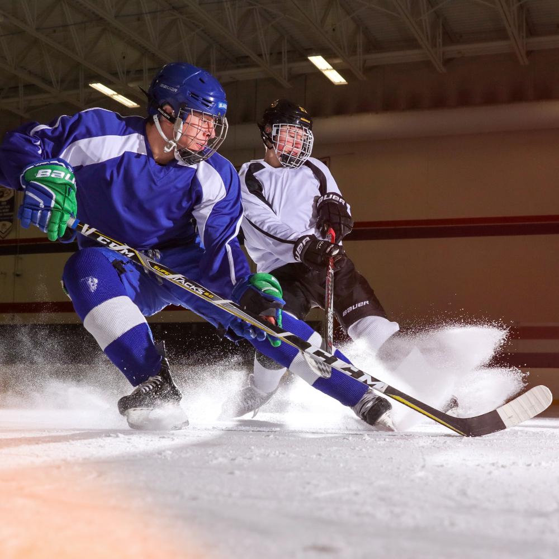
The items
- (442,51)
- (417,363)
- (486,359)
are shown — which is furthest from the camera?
(442,51)

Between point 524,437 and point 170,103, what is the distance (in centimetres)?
144

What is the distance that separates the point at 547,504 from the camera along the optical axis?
0.79 meters

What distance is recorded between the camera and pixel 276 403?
3.31 m

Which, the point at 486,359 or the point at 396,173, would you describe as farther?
the point at 396,173

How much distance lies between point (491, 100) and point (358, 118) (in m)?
1.71

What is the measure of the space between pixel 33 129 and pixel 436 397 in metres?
1.78

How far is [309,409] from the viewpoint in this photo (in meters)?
3.12

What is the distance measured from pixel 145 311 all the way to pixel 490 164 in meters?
7.28

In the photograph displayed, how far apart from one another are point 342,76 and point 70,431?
812cm

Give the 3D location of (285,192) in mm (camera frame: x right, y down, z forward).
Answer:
(27, -399, 3082)

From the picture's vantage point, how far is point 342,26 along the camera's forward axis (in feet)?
26.6

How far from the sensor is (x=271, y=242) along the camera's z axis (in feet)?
9.69

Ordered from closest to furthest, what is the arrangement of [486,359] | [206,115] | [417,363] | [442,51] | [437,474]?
[437,474] → [206,115] → [417,363] → [486,359] → [442,51]

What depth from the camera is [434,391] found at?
2.69 meters

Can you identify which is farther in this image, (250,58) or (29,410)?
(250,58)

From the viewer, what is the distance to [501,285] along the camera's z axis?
8.56 metres

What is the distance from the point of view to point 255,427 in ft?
6.91

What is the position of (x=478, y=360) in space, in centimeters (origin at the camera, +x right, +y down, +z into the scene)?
(95, 39, 322)

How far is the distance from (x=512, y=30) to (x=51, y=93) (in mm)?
6445

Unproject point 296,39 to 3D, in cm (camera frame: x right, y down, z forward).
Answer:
(22, -316, 885)

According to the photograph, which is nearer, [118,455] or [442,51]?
[118,455]

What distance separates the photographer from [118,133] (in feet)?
7.11
